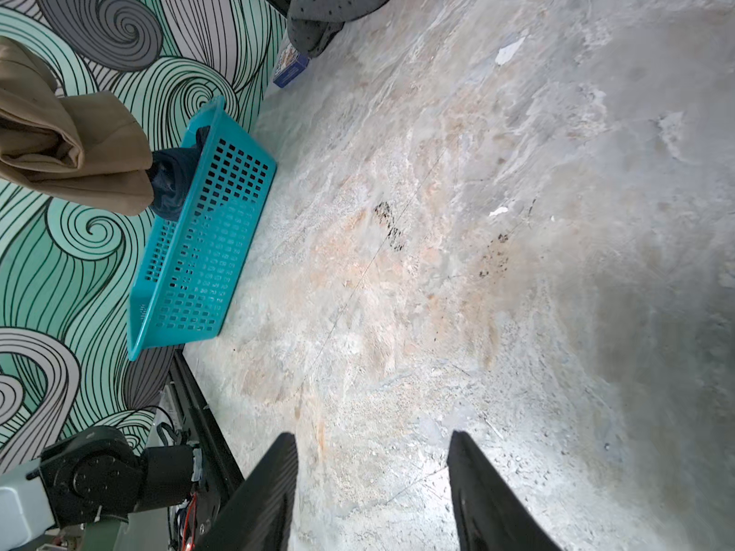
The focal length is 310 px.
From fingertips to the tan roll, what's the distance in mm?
390 mm

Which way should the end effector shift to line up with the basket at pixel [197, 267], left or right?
left

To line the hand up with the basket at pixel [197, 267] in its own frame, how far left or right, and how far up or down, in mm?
left by 228 mm; down by 95 mm

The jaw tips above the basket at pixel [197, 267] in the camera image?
no

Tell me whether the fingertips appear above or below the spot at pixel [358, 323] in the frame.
below

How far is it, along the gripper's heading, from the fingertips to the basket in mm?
319 mm

